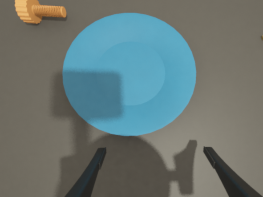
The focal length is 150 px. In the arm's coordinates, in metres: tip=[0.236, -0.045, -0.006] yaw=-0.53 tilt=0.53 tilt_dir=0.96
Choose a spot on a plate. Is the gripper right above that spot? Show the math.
Plate: pixel (129, 74)
Spot straight below the gripper: (152, 147)
Gap right in the image ≈ -0.025 m
Gap up in the image ≈ 0.079 m
Image right, in the arm's axes = (cos(yaw), sin(yaw)) = (cos(-0.53), sin(-0.53)) = (0.863, -0.506)
Image up, in the arm's axes = (-sin(yaw), cos(yaw)) = (0.506, 0.863)
Move = gap right · image right + gap up · image up = -0.025 · (0.863, -0.506) + 0.079 · (0.506, 0.863) = (0.018, 0.081) m
Target = tip + move = (0.236, -0.045) + (0.018, 0.081) = (0.254, 0.036) m
Length of the move = √(0.018² + 0.081²) = 0.083 m
Lined up (within 0.02 m)? 0.083 ≥ 0.02, so no
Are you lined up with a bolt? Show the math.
Bolt: pixel (35, 11)
Spot straight below the gripper: (152, 147)
Gap right in the image ≈ -0.133 m
Gap up in the image ≈ 0.150 m
Image right, in the arm's axes = (cos(yaw), sin(yaw)) = (cos(-0.53), sin(-0.53)) = (0.863, -0.506)
Image up, in the arm's axes = (-sin(yaw), cos(yaw)) = (0.506, 0.863)
Move = gap right · image right + gap up · image up = -0.133 · (0.863, -0.506) + 0.150 · (0.506, 0.863) = (-0.039, 0.197) m
Target = tip + move = (0.236, -0.045) + (-0.039, 0.197) = (0.197, 0.152) m
Length of the move = √((-0.039)² + 0.197²) = 0.201 m
Lined up (within 0.02 m)? 0.201 ≥ 0.02, so no
